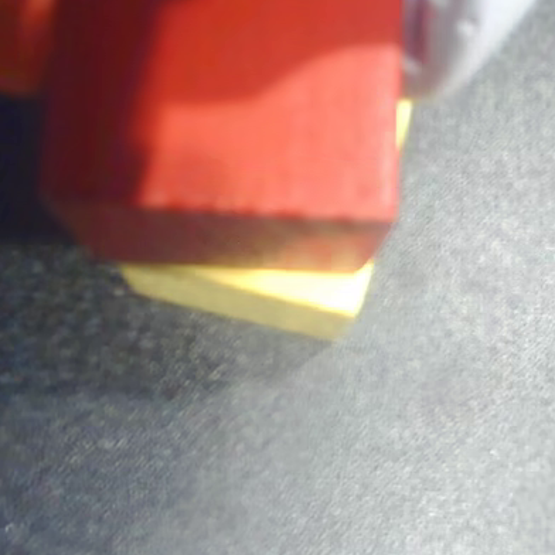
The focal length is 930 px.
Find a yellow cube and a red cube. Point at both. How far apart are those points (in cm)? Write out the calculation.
Yellow cube: pixel (312, 303), depth ≈ 11.5 cm
Red cube: pixel (227, 87), depth ≈ 9.4 cm
Gap across the image ≈ 2.5 cm
Depth gap = 11.5 - 9.4 = 2.1 cm
Distance = √(gap across the image² + depth gap²) = √(2.5² + 2.1²) = 3.3 cm
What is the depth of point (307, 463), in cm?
13.2
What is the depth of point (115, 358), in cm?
13.2
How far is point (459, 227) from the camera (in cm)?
14.3
